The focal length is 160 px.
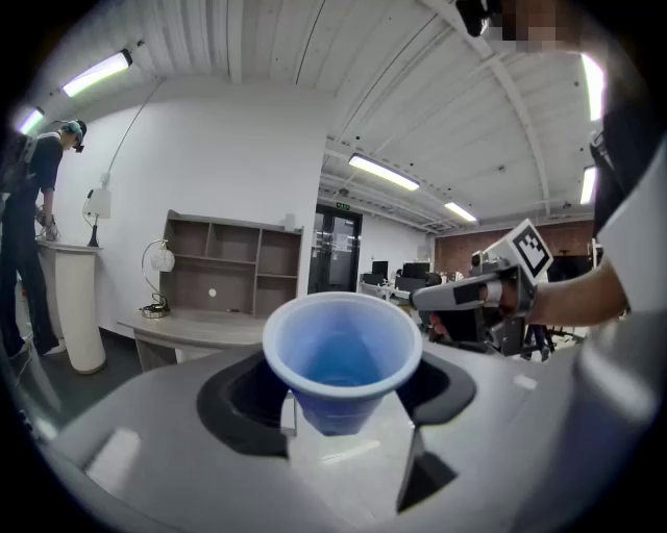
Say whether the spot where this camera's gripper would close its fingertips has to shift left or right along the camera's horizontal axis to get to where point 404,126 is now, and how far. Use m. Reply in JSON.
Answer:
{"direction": "right", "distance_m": 0.846}

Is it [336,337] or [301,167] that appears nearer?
[336,337]

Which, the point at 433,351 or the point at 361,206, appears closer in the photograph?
the point at 433,351

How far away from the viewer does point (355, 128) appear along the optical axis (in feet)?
5.343

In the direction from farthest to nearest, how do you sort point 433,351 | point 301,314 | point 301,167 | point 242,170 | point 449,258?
point 449,258
point 301,167
point 242,170
point 301,314
point 433,351

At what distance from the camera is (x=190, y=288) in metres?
0.811

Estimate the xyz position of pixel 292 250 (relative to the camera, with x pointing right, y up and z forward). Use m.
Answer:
(-0.293, 0.109, 1.053)

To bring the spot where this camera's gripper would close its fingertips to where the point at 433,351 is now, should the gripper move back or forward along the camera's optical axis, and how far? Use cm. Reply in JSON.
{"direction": "back", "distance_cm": 3.4}

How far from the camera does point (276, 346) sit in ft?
0.264

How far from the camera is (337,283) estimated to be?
373.1 centimetres

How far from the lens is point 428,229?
173.59 inches

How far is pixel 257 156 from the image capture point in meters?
0.950

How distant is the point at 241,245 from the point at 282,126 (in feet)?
3.377

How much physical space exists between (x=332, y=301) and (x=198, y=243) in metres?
1.150

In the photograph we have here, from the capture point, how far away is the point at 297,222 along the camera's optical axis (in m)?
1.068

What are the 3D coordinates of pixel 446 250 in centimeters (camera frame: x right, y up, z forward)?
(356.4, 50.8, 440.5)

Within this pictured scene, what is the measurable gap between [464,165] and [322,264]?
10.899ft

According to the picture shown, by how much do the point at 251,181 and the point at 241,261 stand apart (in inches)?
22.71

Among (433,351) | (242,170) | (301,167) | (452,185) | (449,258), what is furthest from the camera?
(449,258)

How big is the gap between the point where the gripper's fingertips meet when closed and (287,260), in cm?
99.5

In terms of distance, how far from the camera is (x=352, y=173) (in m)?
2.535

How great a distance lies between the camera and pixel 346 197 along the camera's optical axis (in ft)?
11.497

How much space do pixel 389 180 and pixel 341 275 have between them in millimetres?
2316

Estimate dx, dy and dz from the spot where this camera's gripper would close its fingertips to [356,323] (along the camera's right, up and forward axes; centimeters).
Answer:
(0.8, 1.3, -0.3)

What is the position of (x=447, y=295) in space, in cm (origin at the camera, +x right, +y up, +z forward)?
(12.6, -3.2, 15.3)

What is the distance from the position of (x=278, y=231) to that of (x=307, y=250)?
0.260m

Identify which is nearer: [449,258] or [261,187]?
[261,187]
